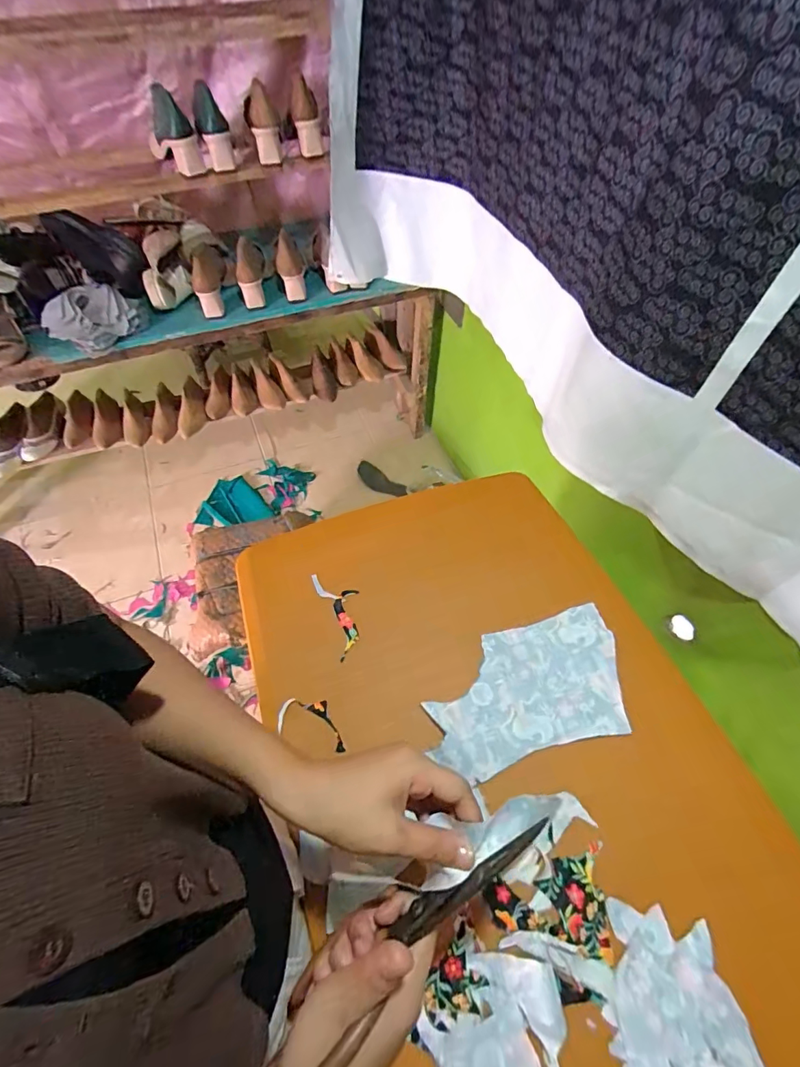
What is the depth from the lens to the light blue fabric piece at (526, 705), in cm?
55.3
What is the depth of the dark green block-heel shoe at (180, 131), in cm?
102.1
